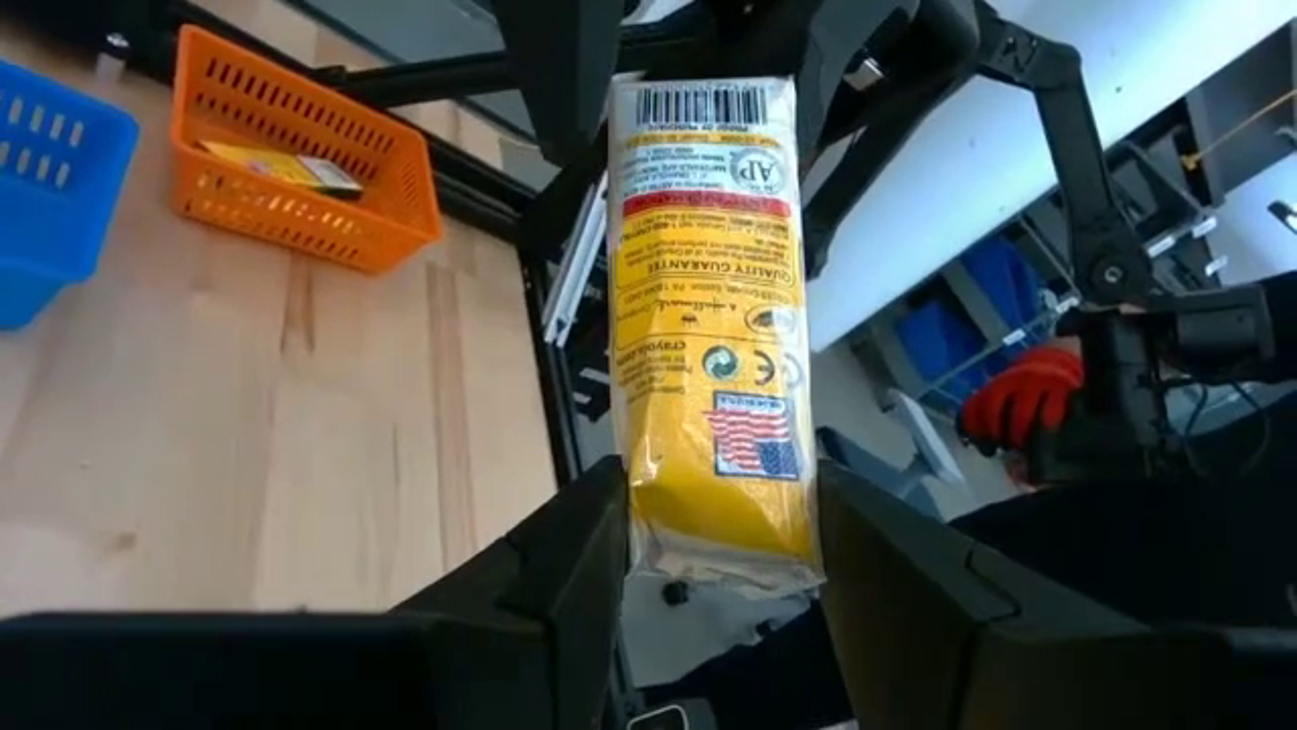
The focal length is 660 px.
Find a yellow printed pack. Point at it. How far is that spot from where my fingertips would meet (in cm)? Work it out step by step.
Where the fingertips would meet: pixel (715, 486), depth: about 11.0 cm
Yellow printed pack: pixel (704, 203), depth: about 11.8 cm
Ahead = object depth - fingertip depth = 11.8 - 11.0 = 0.8 cm
Right of the fingertips: about -0.1 cm
Down from the fingertips: about -4.9 cm
Straight-line distance = sqrt(ahead^2 + right^2 + down^2) = sqrt(0.8^2 + (-0.1)^2 + (-4.9)^2) = 5.0 cm
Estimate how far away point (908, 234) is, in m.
2.98
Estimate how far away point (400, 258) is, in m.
0.45
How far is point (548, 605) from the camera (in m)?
0.06
